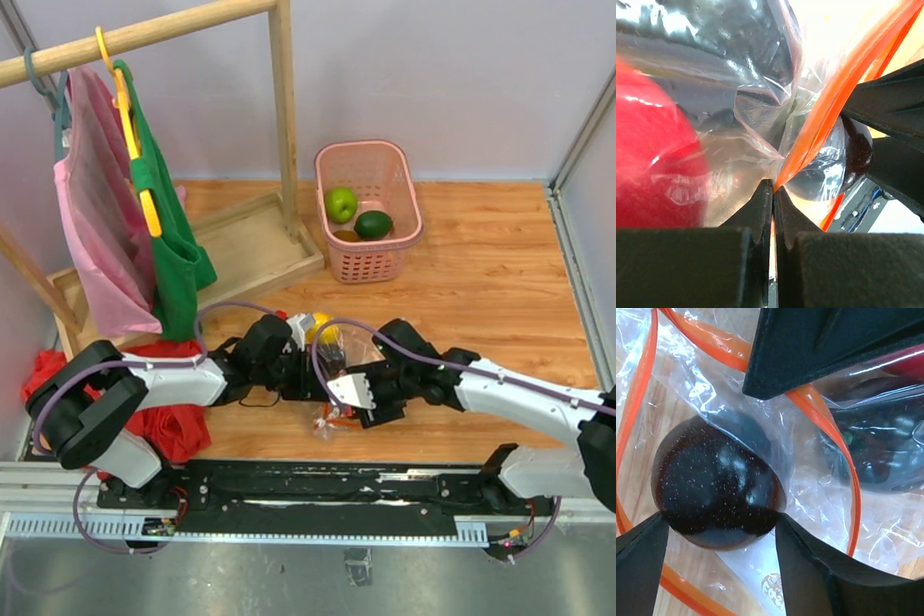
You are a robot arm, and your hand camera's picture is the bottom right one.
Compute the distance from the fingertips to the orange zip strip seen at (x=627, y=425).
Options: 2.8 in | 1.5 in
2.8 in
Is the bag seen at (x=825, y=503) beyond where the jaws end up after a 2.6 in advance along their pointing direction?
Options: Yes | No
No
Is the closest approach of the TCP's axis to the bag seen at (x=825, y=503) within 2 in?
Options: No | Yes
No
